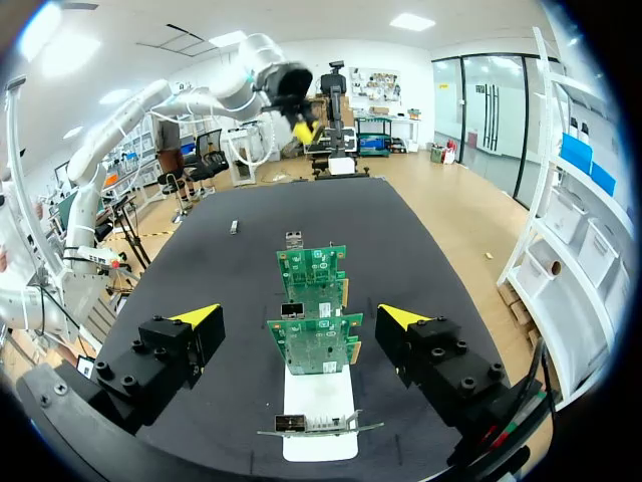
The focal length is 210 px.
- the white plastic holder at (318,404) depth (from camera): 18.5 centimetres.
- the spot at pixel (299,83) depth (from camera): 31.8 centimetres.
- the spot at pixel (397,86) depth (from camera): 311.4 centimetres.
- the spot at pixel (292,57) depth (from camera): 278.2 centimetres.
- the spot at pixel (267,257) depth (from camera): 42.1 centimetres.
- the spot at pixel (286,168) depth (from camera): 307.8 centimetres.
